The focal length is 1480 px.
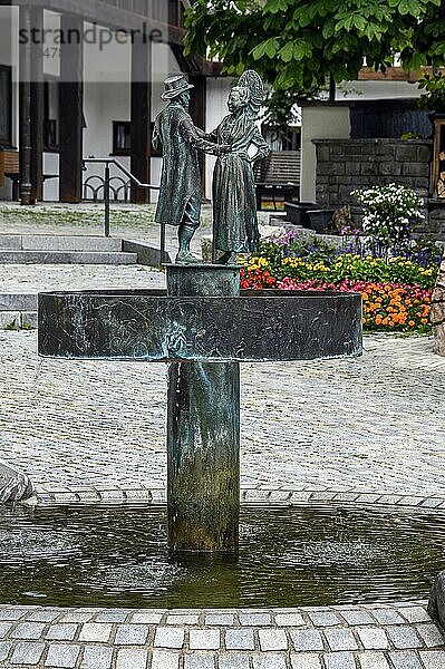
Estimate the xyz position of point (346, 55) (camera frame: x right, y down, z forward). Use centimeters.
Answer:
(115, -259, 1370)

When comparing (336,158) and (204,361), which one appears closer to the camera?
(204,361)

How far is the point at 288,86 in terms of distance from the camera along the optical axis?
13.8m

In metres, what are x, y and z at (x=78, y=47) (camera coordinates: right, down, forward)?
(-2.67, -5.33, 27.44)

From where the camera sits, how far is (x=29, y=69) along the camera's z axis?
2480cm

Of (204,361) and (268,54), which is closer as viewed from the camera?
(204,361)

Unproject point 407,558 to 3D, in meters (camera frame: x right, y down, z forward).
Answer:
(0.64, 0.77, 5.07)

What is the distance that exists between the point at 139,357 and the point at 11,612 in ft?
2.99

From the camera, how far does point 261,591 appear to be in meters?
4.57

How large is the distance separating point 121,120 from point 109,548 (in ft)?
89.6

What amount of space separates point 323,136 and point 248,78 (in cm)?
1706

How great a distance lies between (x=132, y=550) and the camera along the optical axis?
5.13 m

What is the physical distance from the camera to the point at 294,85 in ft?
47.4

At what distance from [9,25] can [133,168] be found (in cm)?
452

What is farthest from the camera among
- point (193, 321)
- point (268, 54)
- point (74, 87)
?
point (74, 87)

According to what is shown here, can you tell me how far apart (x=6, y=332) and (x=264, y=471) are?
6.24m

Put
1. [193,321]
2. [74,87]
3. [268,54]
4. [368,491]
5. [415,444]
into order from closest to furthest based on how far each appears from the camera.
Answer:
[193,321]
[368,491]
[415,444]
[268,54]
[74,87]

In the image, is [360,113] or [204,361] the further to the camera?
[360,113]

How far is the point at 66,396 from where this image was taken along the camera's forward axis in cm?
950

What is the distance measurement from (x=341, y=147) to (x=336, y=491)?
15159mm

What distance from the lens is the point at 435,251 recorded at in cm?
1584

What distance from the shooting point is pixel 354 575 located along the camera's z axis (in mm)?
4805

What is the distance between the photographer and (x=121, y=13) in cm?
2838
